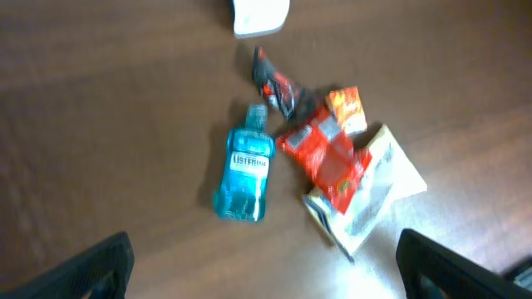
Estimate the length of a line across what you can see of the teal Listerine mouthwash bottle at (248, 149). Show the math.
Physical size ≈ 17.4 cm
Edge pixels: (236, 218), (256, 105)
Size in pixels = √((256 - 236)² + (218 - 105)²) = 115 px
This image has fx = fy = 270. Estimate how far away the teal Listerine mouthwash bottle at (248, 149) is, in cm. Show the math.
Distance = focal length · physical size / size in pixels = 270 · 17.4 / 115 = 40.9 cm
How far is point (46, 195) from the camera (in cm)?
36.0
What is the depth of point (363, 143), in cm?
49.9
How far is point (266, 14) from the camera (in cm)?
41.8
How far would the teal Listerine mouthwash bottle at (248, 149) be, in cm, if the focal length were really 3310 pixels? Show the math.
Distance = focal length · physical size / size in pixels = 3310 · 17.4 / 115 = 500.8 cm
